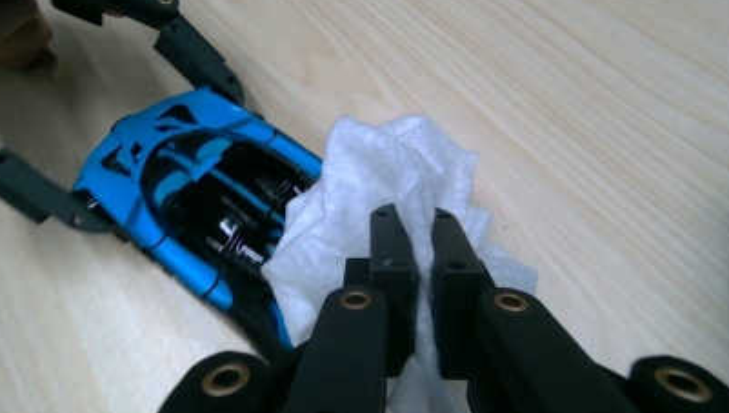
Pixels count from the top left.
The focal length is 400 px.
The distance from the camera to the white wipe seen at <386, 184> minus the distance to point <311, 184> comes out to -0.048m.
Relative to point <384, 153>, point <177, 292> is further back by 0.051m.
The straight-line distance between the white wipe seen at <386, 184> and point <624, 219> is 0.119m.
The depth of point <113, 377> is 0.130m.
